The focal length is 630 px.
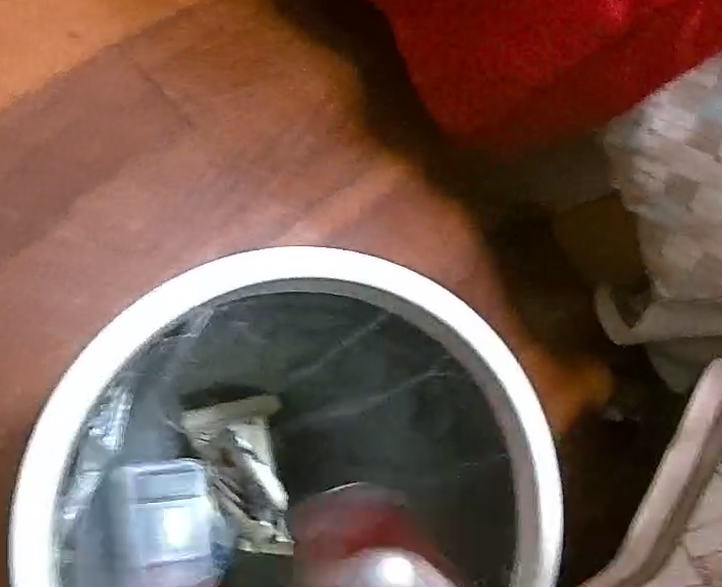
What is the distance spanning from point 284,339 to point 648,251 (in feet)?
1.155

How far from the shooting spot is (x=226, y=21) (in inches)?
22.97

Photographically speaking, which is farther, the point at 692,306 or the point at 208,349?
the point at 692,306

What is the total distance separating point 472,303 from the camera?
0.622 m

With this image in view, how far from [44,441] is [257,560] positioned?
0.939 feet

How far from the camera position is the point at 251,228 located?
0.539 m

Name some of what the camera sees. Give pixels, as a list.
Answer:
- clear plastic container [165, 536]

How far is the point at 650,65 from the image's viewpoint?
422 mm

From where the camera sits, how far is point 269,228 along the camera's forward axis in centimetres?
54.6

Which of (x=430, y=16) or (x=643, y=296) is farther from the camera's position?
(x=643, y=296)

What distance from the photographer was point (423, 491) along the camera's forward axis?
35.5cm

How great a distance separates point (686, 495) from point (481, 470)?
24.5cm

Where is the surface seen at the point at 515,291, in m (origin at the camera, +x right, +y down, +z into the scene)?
(0.163, -0.005, 0.650)

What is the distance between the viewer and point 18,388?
1.390ft

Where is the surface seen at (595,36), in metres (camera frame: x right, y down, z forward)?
(0.185, -0.195, 0.426)

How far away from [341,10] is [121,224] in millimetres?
349

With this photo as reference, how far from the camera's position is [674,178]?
18.04 inches

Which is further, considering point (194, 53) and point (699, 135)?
point (194, 53)
